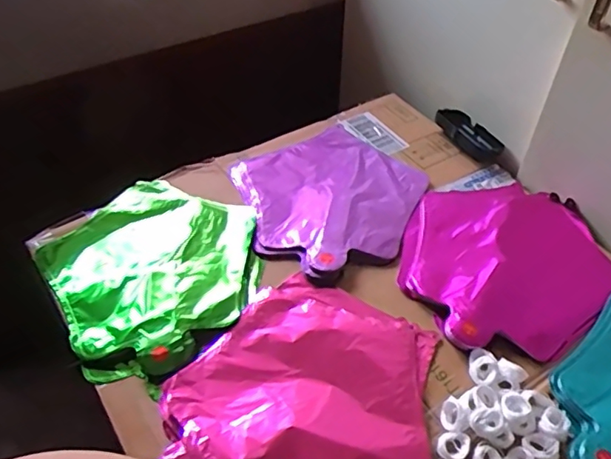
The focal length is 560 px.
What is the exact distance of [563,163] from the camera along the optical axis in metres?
0.711

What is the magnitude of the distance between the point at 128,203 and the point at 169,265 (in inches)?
5.46

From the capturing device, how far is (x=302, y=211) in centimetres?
68.7

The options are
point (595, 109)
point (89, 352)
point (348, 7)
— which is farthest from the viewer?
point (348, 7)

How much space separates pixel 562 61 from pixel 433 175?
207 mm

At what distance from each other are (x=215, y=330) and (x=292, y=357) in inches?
3.31

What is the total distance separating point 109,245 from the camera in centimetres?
66.2

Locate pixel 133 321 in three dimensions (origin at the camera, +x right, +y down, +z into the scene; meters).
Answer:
(-0.178, 0.095, 0.578)

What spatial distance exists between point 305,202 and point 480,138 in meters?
0.299

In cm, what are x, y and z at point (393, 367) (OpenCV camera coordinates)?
(8.6, 13.5, 54.7)

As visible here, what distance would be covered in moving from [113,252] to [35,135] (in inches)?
21.37

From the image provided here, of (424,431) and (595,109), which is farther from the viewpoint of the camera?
(595,109)

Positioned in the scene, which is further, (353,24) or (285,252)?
(353,24)

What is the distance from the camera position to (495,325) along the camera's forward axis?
579 millimetres

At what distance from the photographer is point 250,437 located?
1.612 ft

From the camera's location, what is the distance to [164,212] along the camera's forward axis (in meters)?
0.699

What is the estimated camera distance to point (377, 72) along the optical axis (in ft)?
3.793

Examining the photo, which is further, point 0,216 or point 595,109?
point 0,216

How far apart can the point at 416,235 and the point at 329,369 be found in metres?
0.213

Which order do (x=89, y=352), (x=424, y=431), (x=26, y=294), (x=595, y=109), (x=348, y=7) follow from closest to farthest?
(x=424, y=431) → (x=89, y=352) → (x=595, y=109) → (x=348, y=7) → (x=26, y=294)

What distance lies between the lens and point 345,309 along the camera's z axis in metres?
0.595

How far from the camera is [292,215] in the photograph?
0.682 m

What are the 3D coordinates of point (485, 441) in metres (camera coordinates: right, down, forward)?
(0.161, 0.189, 0.499)
